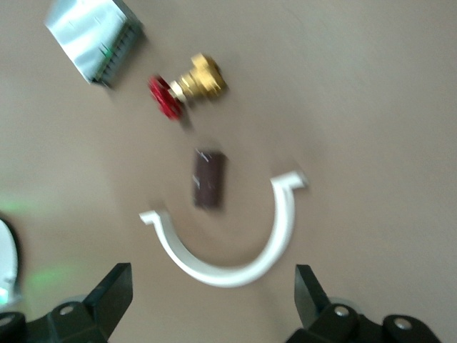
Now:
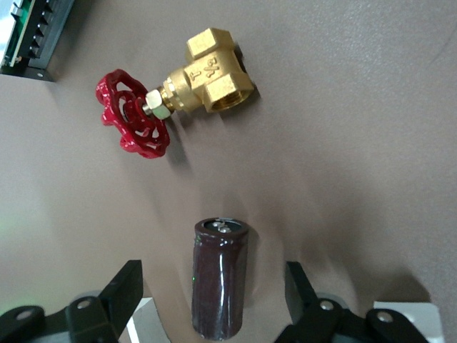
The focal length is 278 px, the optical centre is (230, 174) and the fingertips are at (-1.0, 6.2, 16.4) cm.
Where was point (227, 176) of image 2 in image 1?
[212, 131]
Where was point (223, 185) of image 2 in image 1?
[210, 135]
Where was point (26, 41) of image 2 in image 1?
[105, 65]
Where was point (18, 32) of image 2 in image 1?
[104, 61]
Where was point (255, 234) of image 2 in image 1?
[226, 157]
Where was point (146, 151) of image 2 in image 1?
[172, 113]
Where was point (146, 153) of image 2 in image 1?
[172, 115]
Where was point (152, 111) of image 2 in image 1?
[176, 95]
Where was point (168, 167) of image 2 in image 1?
[181, 129]
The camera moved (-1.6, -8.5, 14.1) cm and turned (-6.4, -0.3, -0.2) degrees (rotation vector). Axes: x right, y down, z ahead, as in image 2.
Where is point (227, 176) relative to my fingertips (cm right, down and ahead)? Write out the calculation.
Same point in image 1: (212, 131)
Lens distortion: small
Without the rotation = (212, 131) rotated by (6.4, 0.3, 0.2) degrees = (213, 98)
Shift in y = 98 − 176 = -78 px
Pixels from centre = 98 − 174 = -76 px
Depth = (focal length × move down − pixels from centre × move ahead) ÷ shift = (278 × (-8.5) − (-76) × 14.1) ÷ (-78) = (-2363 − (-1071.6)) ÷ (-78) = -1291.4 ÷ (-78) = 16.6 cm
Right of the camera = (x − centre x) × depth ÷ focal length = (227 − 230) × 16.6 ÷ 278 = -0.2 cm
Down from the camera = (y − centre y) × depth ÷ focal length = (176 − 174) × 16.6 ÷ 278 = 0.1 cm
Offset = (right, down, depth) − fingertips = (-0.2, 0.1, 16.6) − (-1.0, 6.2, 16.4) = (0.8, -6.1, 0.2) cm
Between the fingers? no
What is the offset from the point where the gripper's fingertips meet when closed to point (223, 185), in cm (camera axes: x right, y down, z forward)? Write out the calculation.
Same point in image 1: (210, 135)
Lens distortion: small
Without the rotation = (210, 135) rotated by (6.4, 0.3, 0.2) degrees = (211, 103)
Shift in y = 103 − 185 = -82 px
Pixels from centre = 103 − 174 = -71 px
Depth = (focal length × move down − pixels from centre × move ahead) ÷ shift = (278 × (-8.5) − (-71) × 14.1) ÷ (-82) = (-2363 − (-1001.1)) ÷ (-82) = -1361.9 ÷ (-82) = 16.6 cm
Right of the camera = (x − centre x) × depth ÷ focal length = (223 − 230) × 16.6 ÷ 278 = -0.4 cm
Down from the camera = (y − centre y) × depth ÷ focal length = (185 − 174) × 16.6 ÷ 278 = 0.7 cm
Offset = (right, down, depth) − fingertips = (-0.4, 0.7, 16.6) − (-1.0, 6.2, 16.4) = (0.6, -5.5, 0.2) cm
Between the fingers? no
